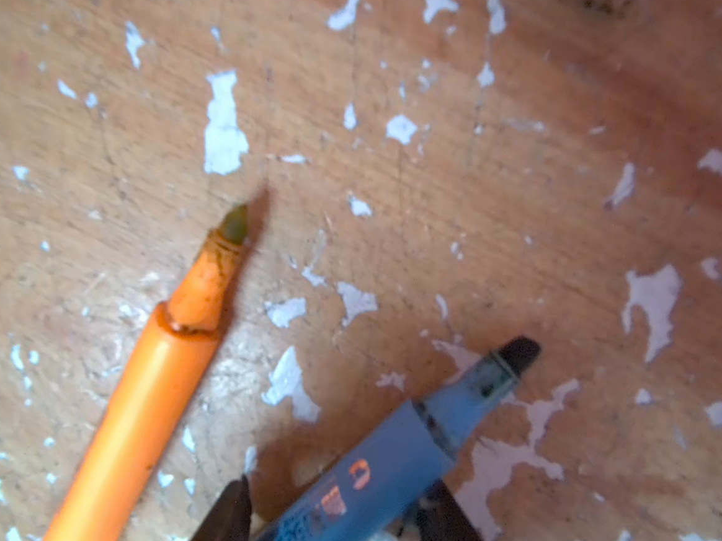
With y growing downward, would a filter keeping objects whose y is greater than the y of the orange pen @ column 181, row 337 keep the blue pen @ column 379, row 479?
Yes.
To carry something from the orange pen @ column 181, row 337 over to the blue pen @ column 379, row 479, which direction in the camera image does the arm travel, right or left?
Right.
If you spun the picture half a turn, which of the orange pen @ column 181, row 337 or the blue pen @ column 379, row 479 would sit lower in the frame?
The orange pen.
